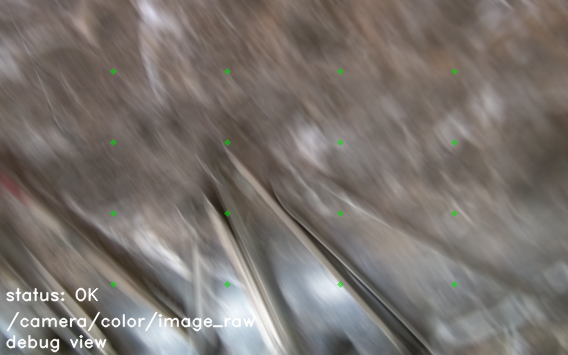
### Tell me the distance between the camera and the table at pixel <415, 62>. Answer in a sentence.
The z-distance from the camera to the table at pixel <415, 62> is 0.172 m.

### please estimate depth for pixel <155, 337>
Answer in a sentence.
From where the picture was taken, pixel <155, 337> is about 0.176 m away.

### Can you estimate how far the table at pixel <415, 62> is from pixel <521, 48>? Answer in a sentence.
Pixel <521, 48> and the table at pixel <415, 62> sit about 0.066 m from each other.

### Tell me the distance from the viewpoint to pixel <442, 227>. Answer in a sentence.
Along the camera's viewing axis, pixel <442, 227> is 0.178 m out.

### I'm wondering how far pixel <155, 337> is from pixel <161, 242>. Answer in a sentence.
distance from pixel <161, 242> to pixel <155, 337> is roughly 0.063 m

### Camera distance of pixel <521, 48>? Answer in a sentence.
Along the camera's viewing axis, pixel <521, 48> is 0.174 m out.

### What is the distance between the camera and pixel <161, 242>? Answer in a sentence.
The depth at pixel <161, 242> is 0.173 m.

